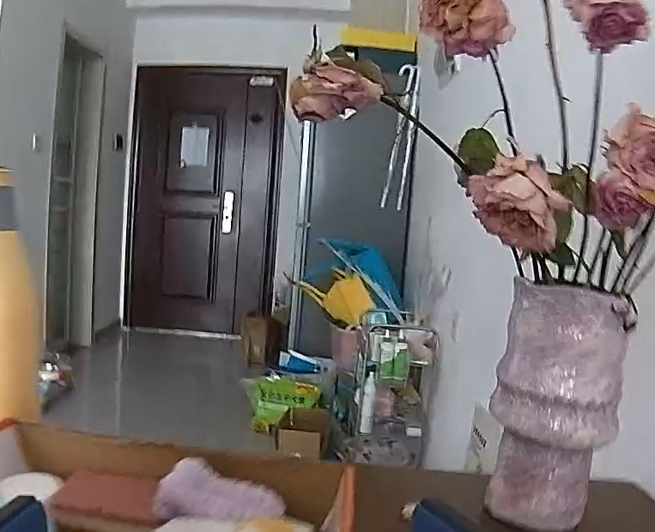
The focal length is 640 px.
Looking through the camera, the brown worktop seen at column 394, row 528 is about 550 millimeters away.
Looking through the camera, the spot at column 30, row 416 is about 571 millimeters away.
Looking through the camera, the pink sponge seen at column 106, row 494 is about 476 millimeters away.
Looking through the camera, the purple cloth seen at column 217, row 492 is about 469 millimeters away.
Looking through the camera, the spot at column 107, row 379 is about 3442 millimeters away.
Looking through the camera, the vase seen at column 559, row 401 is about 542 millimeters away.
